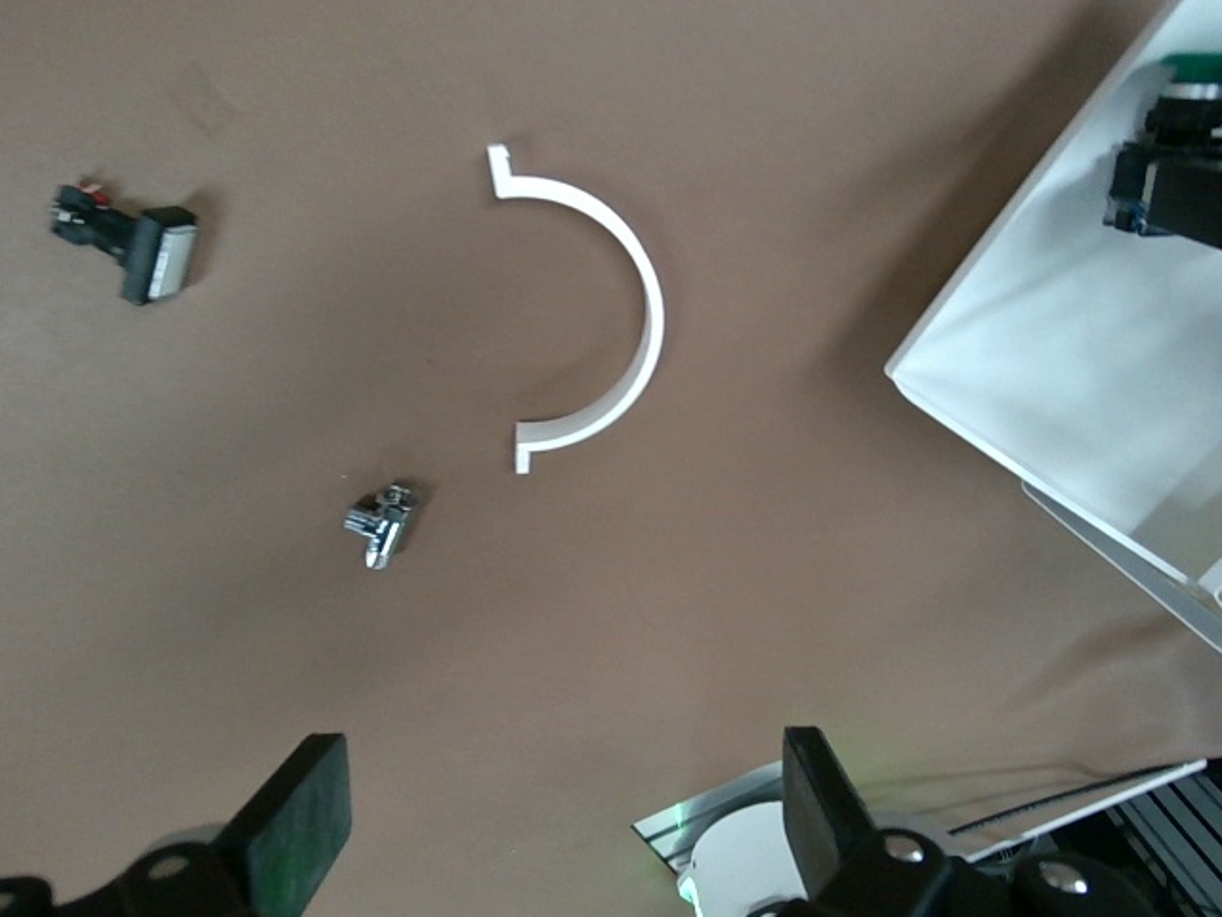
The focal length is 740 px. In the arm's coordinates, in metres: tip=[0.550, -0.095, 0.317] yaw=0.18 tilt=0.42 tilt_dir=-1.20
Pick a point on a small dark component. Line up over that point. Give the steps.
Small dark component: at (149, 243)
Going straight down, the gripper lands at: (549, 314)
Offset right in the picture: about -0.203 m
Offset up in the picture: about 0.056 m
Picture right, in the arm's axes = (cos(yaw), sin(yaw)) = (cos(0.18), sin(0.18)) = (0.984, 0.179)
Picture up, in the arm's axes = (-sin(yaw), cos(yaw)) = (-0.179, 0.984)
Move = offset right * picture right + offset up * picture up = -0.203 * (0.984, 0.179) + 0.056 * (-0.179, 0.984) = (-0.210, 0.019) m
Goal = tip + move = (0.550, -0.095) + (-0.210, 0.019) = (0.340, -0.076) m
Length of the move = sqrt((-0.210)^2 + 0.019^2) = 0.211 m
Lined up already (within 0.02 m)? 0.211 >= 0.02, so no
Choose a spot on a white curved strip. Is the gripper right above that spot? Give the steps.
White curved strip: at (537, 434)
Going straight down, the gripper lands at: (549, 314)
Offset right in the picture: about -0.012 m
Offset up in the picture: about -0.073 m
Picture right, in the arm's axes = (cos(yaw), sin(yaw)) = (cos(0.18), sin(0.18)) = (0.984, 0.179)
Picture up, in the arm's axes = (-sin(yaw), cos(yaw)) = (-0.179, 0.984)
Move = offset right * picture right + offset up * picture up = -0.012 * (0.984, 0.179) + (-0.073) * (-0.179, 0.984) = (0.001, -0.074) m
Goal = tip + move = (0.550, -0.095) + (0.001, -0.074) = (0.551, -0.169) m
Length of the move = sqrt(0.001^2 + (-0.074)^2) = 0.074 m
Lined up (within 0.02 m)? 0.074 >= 0.02, so no
